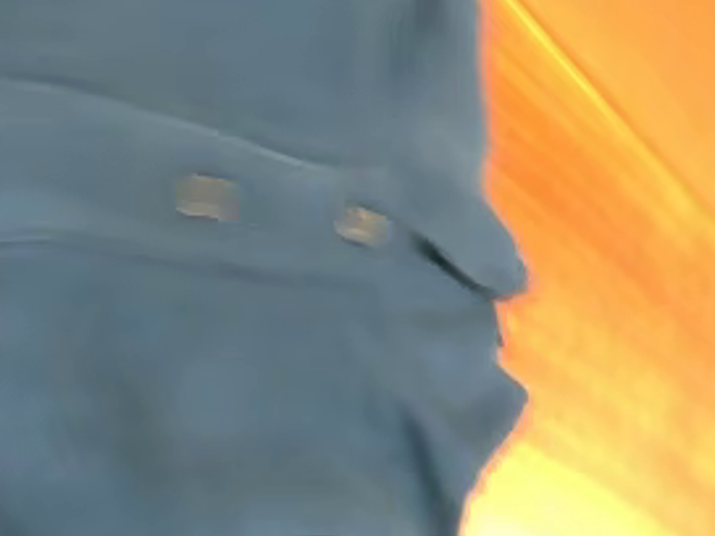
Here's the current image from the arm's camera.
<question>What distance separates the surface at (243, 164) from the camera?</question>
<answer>about 25.9cm</answer>
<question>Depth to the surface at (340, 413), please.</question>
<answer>about 27.8cm</answer>
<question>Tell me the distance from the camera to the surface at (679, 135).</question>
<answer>about 57.5cm</answer>
